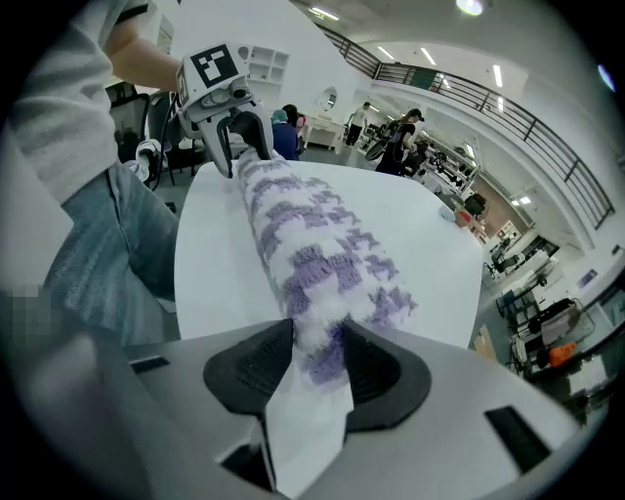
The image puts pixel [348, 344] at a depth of 10 centimetres.
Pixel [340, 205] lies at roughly 25 centimetres from the camera.
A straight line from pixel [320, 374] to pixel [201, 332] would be 11 centimetres long.
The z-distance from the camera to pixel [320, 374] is 11 centimetres.
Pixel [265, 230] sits 14 centimetres from the camera.
